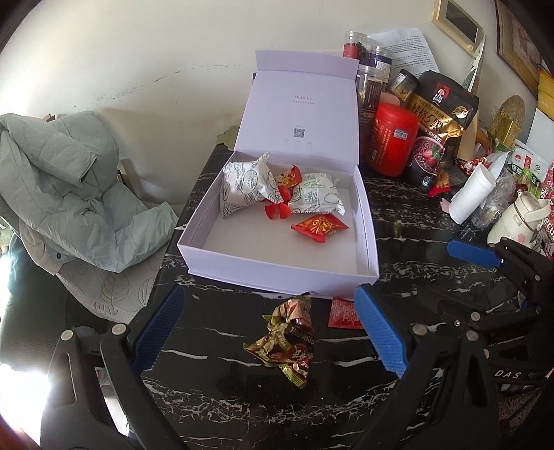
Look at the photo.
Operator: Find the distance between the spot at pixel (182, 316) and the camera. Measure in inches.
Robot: Maybe 8.7 in.
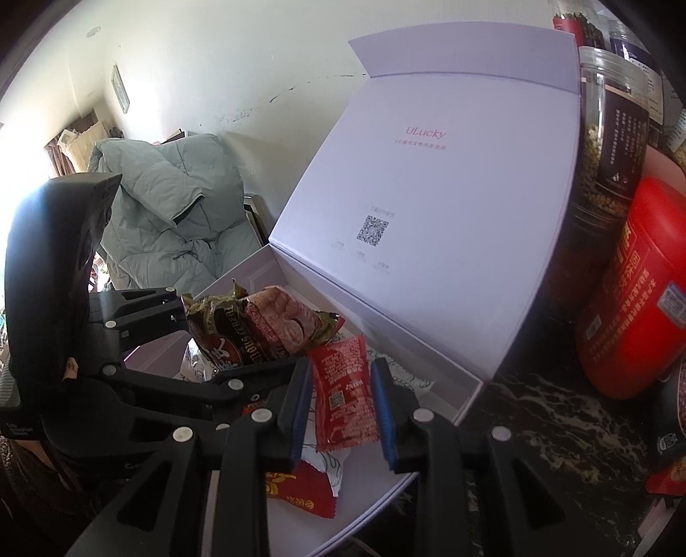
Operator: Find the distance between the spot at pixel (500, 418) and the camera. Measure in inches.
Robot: Maybe 5.8 in.
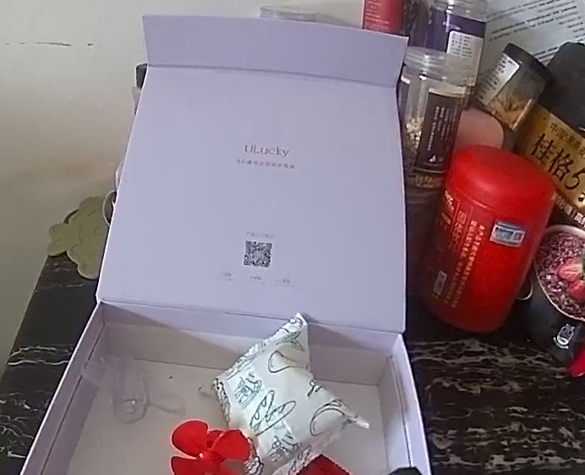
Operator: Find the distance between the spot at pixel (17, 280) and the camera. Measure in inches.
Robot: Maybe 25.2 in.
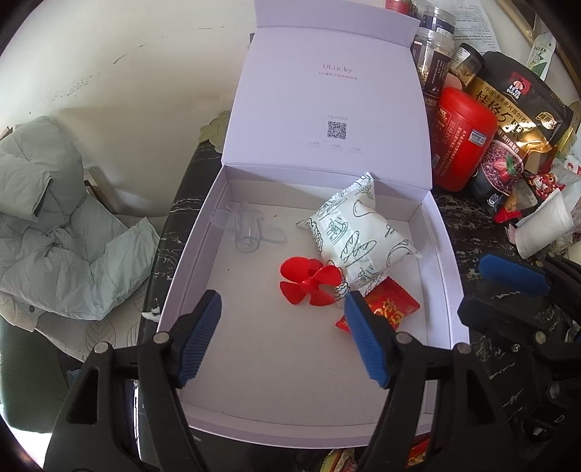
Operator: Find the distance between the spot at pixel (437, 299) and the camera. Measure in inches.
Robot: Maybe 6.5 in.
